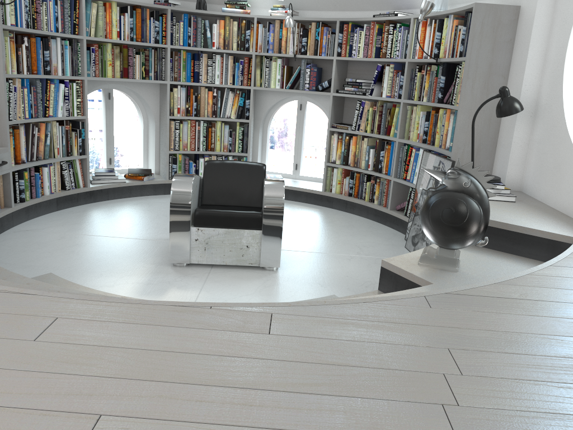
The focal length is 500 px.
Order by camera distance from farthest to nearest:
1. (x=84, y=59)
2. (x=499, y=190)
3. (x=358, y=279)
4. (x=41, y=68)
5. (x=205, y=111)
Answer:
(x=205, y=111) → (x=84, y=59) → (x=41, y=68) → (x=358, y=279) → (x=499, y=190)

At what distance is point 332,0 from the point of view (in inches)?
214

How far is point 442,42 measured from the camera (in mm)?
4283

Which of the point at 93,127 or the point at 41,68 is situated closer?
the point at 41,68

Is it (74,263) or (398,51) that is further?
(398,51)

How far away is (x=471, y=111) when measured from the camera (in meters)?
3.92

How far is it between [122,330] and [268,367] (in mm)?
440

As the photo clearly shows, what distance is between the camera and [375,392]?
1.19 meters

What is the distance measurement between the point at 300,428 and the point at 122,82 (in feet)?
16.9

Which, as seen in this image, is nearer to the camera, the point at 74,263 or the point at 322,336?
the point at 322,336

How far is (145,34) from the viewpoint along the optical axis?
5.23 m

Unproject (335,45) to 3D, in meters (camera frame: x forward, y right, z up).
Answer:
(5.29, 0.52, 1.65)

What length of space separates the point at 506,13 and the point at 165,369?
368 cm

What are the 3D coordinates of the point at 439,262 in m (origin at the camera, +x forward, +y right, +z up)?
(2.52, 0.78, -0.32)

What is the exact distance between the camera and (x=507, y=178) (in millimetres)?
3769

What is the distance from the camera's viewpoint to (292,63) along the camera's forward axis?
583 centimetres

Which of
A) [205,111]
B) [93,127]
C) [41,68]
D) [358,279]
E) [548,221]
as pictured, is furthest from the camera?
[93,127]

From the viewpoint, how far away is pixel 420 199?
171 inches

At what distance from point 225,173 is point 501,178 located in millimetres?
2174

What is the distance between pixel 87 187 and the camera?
510cm

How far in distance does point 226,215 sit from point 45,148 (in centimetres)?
218

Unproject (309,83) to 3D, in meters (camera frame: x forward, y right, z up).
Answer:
(5.53, 0.26, 1.30)

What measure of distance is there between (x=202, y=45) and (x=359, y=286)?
11.1ft
